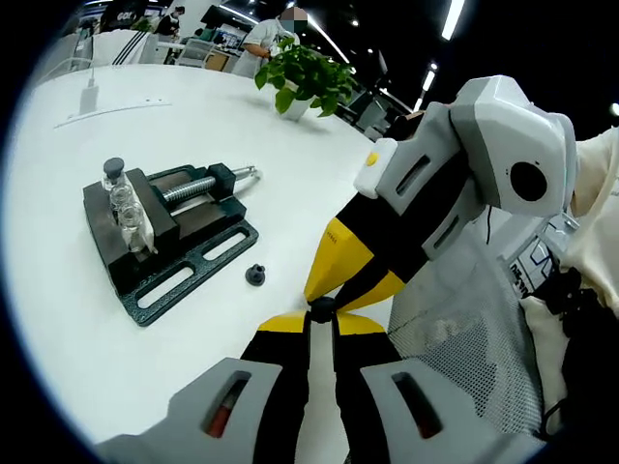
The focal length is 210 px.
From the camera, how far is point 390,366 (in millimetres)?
55

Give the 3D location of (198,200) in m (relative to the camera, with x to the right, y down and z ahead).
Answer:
(-0.115, -0.024, 0.174)

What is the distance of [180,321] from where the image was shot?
0.362 feet

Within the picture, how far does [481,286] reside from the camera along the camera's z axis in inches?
8.55

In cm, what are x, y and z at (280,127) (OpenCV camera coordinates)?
(-10.9, -28.4, 54.0)

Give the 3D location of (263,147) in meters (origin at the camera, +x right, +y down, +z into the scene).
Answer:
(-0.108, -0.156, 0.381)

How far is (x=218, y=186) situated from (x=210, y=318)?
12.3cm

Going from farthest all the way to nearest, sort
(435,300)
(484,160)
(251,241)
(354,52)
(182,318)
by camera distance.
1. (354,52)
2. (435,300)
3. (251,241)
4. (182,318)
5. (484,160)

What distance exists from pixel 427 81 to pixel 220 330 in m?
5.196

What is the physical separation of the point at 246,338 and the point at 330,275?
0.300ft

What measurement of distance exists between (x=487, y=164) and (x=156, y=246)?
20.7 cm

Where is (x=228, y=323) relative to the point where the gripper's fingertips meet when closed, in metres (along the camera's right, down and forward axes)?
(-0.071, 0.017, 0.017)

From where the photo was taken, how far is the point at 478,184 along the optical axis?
3.88 inches

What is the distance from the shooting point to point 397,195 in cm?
9.3

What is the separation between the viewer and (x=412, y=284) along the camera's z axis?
29.8 centimetres

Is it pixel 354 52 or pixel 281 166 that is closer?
pixel 281 166

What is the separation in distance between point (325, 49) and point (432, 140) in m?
6.148

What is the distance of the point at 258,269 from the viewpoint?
0.173m

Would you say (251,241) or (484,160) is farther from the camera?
(251,241)

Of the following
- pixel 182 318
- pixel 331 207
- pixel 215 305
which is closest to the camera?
pixel 182 318

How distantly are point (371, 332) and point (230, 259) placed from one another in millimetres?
137

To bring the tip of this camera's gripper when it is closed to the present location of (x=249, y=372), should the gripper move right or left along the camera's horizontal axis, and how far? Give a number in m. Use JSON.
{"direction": "left", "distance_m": 0.026}

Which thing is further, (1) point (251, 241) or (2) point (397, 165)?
(1) point (251, 241)

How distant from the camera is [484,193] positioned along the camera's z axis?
9.8cm

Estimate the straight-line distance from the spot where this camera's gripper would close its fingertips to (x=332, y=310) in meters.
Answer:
0.008

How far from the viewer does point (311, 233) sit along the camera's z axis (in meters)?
0.272

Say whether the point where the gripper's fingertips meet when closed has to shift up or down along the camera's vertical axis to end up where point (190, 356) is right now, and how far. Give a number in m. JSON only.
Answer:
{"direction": "down", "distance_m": 0.031}
